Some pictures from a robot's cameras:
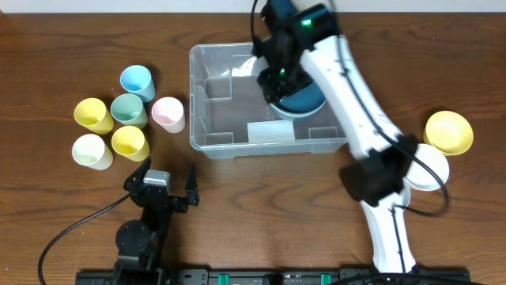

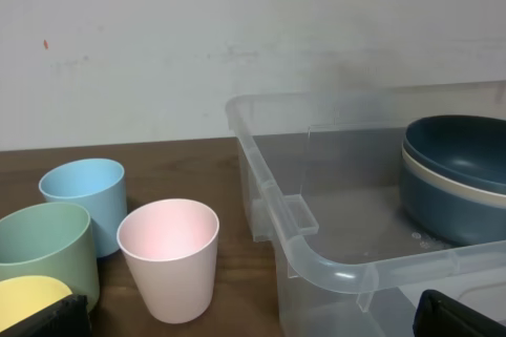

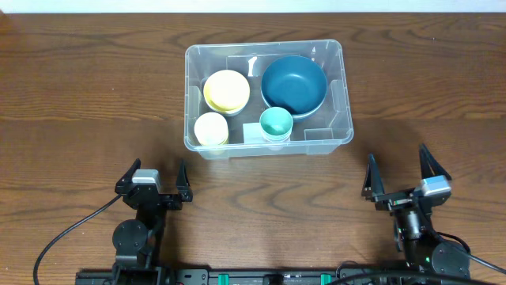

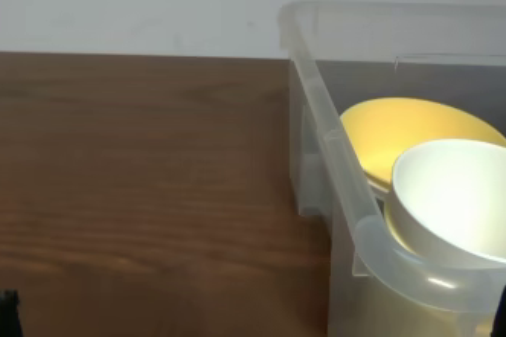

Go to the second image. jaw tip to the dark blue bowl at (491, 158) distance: 41 centimeters
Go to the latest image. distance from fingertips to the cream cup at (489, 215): 16 centimeters
